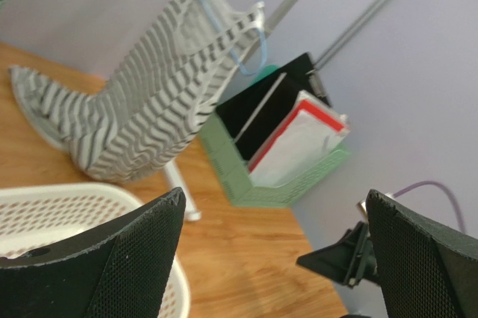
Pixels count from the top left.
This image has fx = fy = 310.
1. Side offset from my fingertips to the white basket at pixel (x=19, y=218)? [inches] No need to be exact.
left: 13 inches
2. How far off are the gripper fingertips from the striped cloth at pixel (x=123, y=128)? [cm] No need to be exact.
41 centimeters
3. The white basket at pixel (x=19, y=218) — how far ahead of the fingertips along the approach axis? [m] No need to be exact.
0.10 meters
